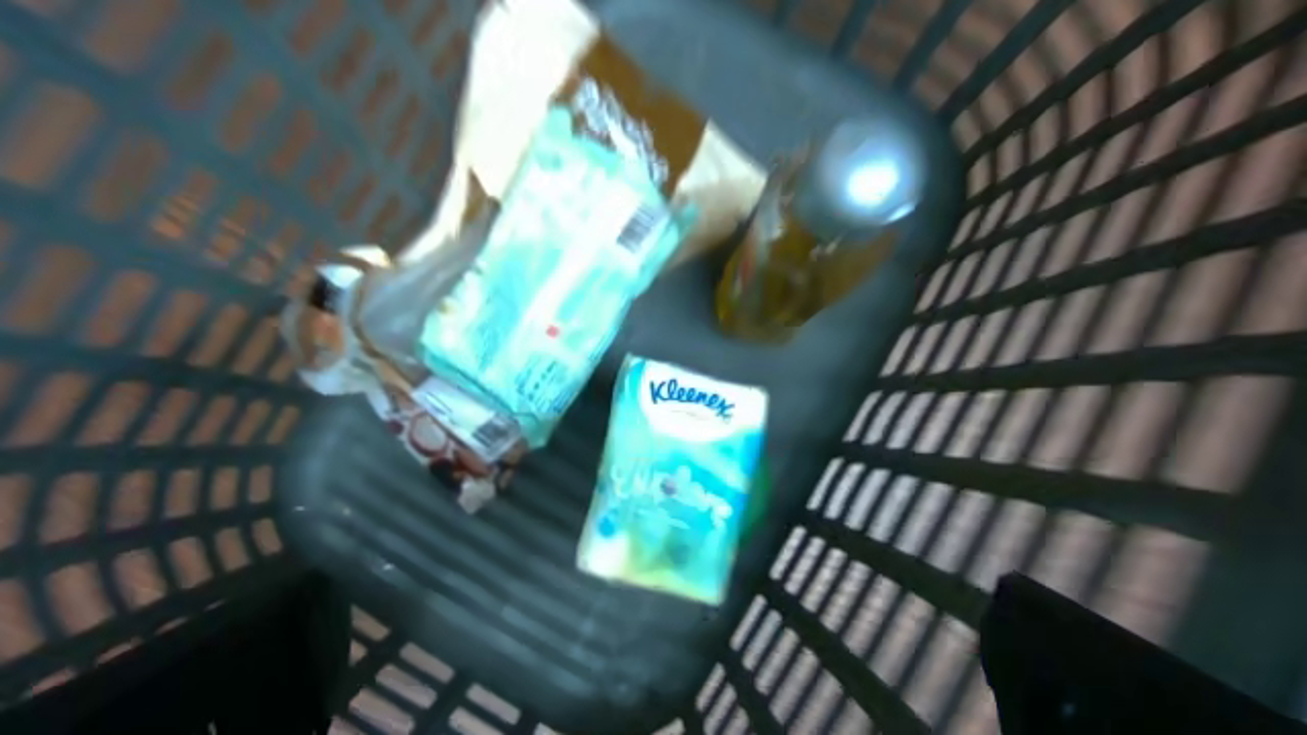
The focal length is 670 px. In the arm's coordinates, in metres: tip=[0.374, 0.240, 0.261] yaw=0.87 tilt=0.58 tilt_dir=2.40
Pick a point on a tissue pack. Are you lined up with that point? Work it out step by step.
Tissue pack: pixel (674, 480)
Where the gripper would land: (642, 517)
Offset right in the image ≈ 0.010 m
Offset up in the image ≈ 0.011 m
Image right, in the arm's axes = (cos(yaw), sin(yaw)) = (cos(0.87), sin(0.87)) = (0.645, 0.764)
Image up, in the arm's axes = (-sin(yaw), cos(yaw)) = (-0.764, 0.645)
Move = offset right · image right + offset up · image up = 0.010 · (0.645, 0.764) + 0.011 · (-0.764, 0.645) = (-0.002, 0.015) m
Goal = tip + move = (0.374, 0.240) + (-0.002, 0.015) = (0.372, 0.255) m
Length of the move = √((-0.002)² + 0.015²) = 0.015 m
Lined up (within 0.02 m)? 0.015 < 0.02, so yes
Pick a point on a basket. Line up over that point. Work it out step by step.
Basket: pixel (1062, 307)
Where the gripper would land: (642, 517)
Offset right in the image ≈ 0.134 m
Offset up in the image ≈ 0.068 m
Image right, in the arm's axes = (cos(yaw), sin(yaw)) = (cos(0.87), sin(0.87)) = (0.645, 0.764)
Image up, in the arm's axes = (-sin(yaw), cos(yaw)) = (-0.764, 0.645)
Move = offset right · image right + offset up · image up = 0.134 · (0.645, 0.764) + 0.068 · (-0.764, 0.645) = (0.034, 0.146) m
Goal = tip + move = (0.374, 0.240) + (0.034, 0.146) = (0.408, 0.386) m
Length of the move = √(0.034² + 0.146²) = 0.150 m
Lined up before moving (within 0.02 m)? 0.150 ≥ 0.02, so no
